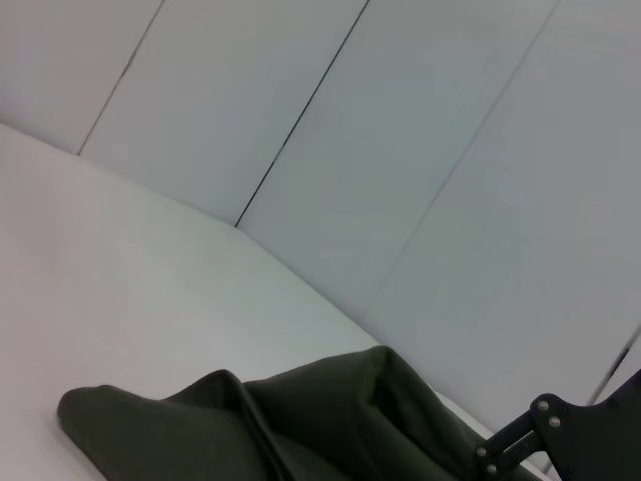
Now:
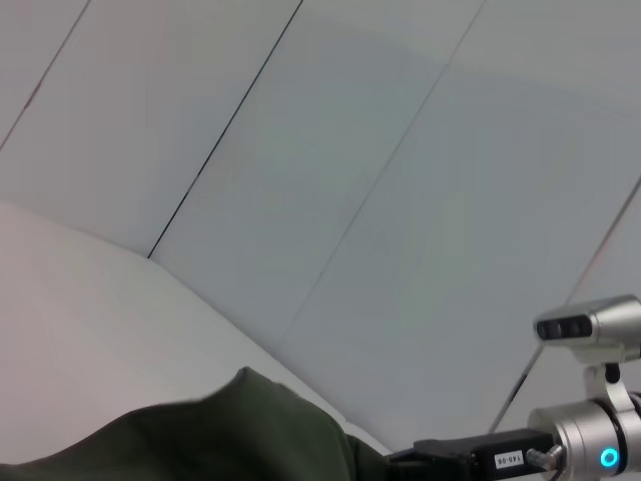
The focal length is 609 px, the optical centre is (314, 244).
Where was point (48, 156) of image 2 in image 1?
[143, 124]
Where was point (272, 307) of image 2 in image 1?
[356, 275]
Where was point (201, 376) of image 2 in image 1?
[289, 335]
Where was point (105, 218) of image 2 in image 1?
[195, 187]
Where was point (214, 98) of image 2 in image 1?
[301, 67]
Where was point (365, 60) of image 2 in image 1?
[456, 22]
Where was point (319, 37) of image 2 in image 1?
[409, 0]
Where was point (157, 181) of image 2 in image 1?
[244, 151]
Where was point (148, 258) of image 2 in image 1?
[235, 226]
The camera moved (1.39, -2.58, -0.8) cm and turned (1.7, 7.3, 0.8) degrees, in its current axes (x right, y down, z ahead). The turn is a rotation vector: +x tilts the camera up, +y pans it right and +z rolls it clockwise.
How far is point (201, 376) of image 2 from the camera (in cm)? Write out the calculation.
Same point in image 1: (289, 335)
Lens distortion: small
Without the rotation = (289, 335) rotated by (-1.7, -7.3, -0.8) degrees = (212, 356)
Shift in y = 356 − 376 = -20 px
Pixels from centre = 356 − 244 = 112 px
Depth = (focal length × move down − pixels from centre × move ahead) ÷ shift = (609 × (-2.58) − 112 × (-0.8)) ÷ (-20) = (-1571.22 − (-89.6)) ÷ (-20) = -1481.62 ÷ (-20) = 74.1 cm
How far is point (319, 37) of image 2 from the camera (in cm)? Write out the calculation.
Same point in image 1: (409, 0)
Lens distortion: small
Without the rotation = (409, 0) rotated by (-1.7, -7.3, -0.8) degrees = (327, 23)
Shift in y = 23 − 37 = -14 px
Pixels from centre = 23 − 244 = -221 px
Depth = (focal length × move down − pixels from centre × move ahead) ÷ shift = (609 × (-2.58) − (-221) × (-0.8)) ÷ (-14) = (-1571.22 − 176.8) ÷ (-14) = -1748.02 ÷ (-14) = 124.9 cm
